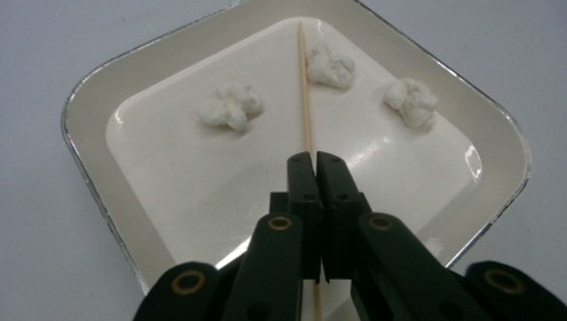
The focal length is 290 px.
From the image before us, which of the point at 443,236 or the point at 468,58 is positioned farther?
the point at 468,58

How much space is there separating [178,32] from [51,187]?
3.50 inches

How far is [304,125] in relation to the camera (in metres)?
0.14

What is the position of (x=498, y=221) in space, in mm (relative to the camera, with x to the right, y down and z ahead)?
(89, 25, 120)

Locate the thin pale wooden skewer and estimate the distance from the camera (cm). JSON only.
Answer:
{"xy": [305, 86], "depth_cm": 14.6}

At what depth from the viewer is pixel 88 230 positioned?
11.4 centimetres

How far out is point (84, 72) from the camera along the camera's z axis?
15.1cm

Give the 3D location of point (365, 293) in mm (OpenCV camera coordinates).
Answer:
(20, 32, 70)

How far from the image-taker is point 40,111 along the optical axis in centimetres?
13.9

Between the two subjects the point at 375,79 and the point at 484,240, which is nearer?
the point at 484,240

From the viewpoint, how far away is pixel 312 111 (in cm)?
14.0

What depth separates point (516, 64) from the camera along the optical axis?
16.2 centimetres

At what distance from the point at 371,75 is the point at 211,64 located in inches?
3.27

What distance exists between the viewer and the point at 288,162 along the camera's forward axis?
9.9 centimetres

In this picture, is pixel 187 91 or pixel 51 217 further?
pixel 187 91

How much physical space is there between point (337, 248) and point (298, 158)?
0.122ft

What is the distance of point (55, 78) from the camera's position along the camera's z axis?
0.487 ft

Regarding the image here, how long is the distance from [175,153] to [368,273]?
0.10m
